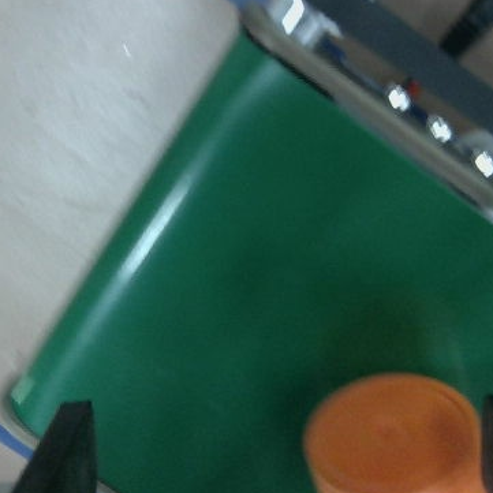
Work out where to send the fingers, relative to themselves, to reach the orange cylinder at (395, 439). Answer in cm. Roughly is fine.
Right by 3 cm, then down by 2 cm, then forward by 2 cm.
